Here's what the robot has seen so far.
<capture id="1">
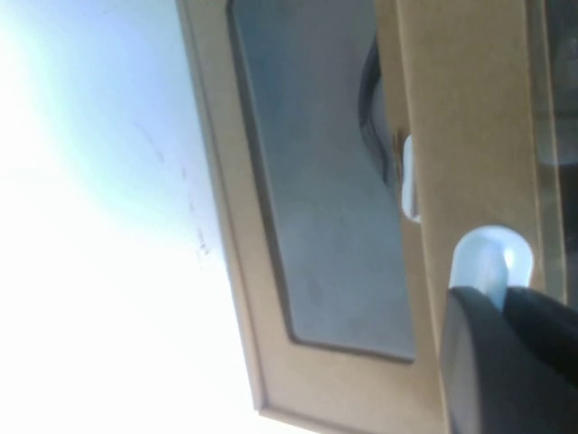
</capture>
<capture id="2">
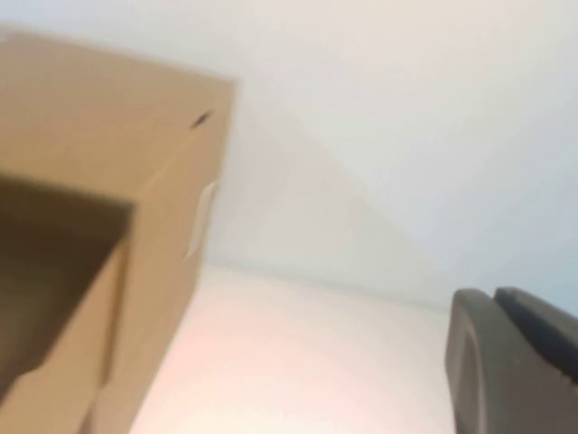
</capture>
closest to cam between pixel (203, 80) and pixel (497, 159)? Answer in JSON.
{"result": "pixel (203, 80)"}
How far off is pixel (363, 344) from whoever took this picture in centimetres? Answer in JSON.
{"result_cm": 70.9}
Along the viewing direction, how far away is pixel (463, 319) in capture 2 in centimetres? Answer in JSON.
{"result_cm": 10.8}
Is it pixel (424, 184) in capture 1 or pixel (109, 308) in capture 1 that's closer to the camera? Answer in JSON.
{"result": "pixel (424, 184) in capture 1"}
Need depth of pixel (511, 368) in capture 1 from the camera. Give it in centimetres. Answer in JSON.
{"result_cm": 8.1}
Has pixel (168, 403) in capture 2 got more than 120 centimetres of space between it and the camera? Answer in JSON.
{"result": false}
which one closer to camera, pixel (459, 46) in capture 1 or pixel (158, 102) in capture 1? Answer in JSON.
{"result": "pixel (459, 46) in capture 1"}
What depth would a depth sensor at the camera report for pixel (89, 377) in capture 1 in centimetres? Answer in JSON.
{"result_cm": 24.4}
